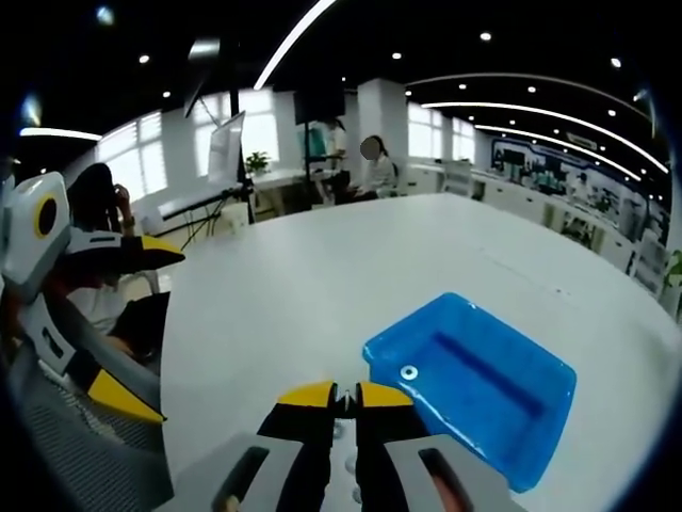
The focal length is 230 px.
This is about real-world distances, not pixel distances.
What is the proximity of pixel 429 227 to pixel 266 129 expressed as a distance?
4274 millimetres

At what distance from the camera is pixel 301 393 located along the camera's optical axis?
86 mm

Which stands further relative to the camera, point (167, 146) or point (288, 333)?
point (167, 146)

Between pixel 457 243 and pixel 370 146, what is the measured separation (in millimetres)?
1913

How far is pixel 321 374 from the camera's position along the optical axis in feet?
0.65

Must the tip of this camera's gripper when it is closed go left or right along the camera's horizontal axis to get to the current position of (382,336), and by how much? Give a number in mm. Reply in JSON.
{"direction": "right", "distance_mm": 27}

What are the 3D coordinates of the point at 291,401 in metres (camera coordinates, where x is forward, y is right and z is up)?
(0.077, -0.020, -0.050)

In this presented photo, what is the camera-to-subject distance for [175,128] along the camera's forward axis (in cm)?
255.3

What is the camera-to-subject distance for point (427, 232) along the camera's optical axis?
507 mm

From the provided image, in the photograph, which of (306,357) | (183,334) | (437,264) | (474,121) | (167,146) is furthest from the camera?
(474,121)

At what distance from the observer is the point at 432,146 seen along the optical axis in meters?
4.66

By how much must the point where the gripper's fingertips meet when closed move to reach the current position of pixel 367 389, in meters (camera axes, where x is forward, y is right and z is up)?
(-0.035, 0.007, 0.011)

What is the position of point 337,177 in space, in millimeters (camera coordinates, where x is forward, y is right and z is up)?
(2293, -62, 1045)

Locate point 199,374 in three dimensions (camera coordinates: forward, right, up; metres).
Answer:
(0.185, -0.150, -0.106)

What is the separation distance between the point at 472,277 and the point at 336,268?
228 mm

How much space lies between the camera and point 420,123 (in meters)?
4.28

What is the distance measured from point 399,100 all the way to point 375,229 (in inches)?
167.23

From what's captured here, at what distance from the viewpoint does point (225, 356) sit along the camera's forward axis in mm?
210

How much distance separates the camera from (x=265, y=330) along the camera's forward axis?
9.78 inches

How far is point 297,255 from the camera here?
1.366ft

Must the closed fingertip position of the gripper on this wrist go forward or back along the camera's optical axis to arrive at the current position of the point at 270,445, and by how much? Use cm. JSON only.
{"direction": "back", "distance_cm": 7.6}

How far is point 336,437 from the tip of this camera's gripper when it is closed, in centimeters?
6.7

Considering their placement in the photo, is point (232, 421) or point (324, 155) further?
point (324, 155)

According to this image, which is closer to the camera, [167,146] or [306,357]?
[306,357]

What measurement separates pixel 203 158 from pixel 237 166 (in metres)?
3.83

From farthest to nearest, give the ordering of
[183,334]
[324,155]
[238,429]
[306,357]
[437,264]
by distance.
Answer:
[324,155] > [437,264] > [183,334] > [306,357] > [238,429]

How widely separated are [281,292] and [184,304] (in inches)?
6.46
